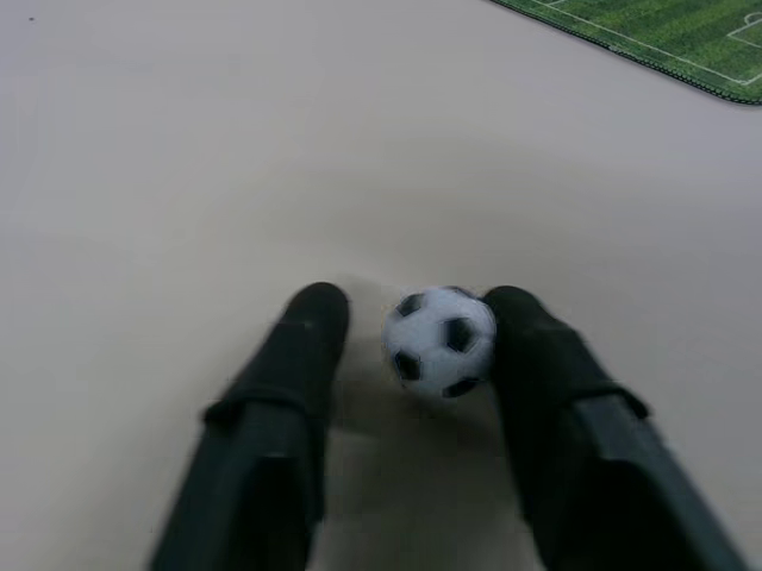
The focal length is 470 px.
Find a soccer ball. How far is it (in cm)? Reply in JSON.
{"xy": [441, 330], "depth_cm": 9.1}
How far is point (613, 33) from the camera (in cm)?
21.4
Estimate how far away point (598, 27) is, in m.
0.218
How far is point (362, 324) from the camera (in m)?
0.096
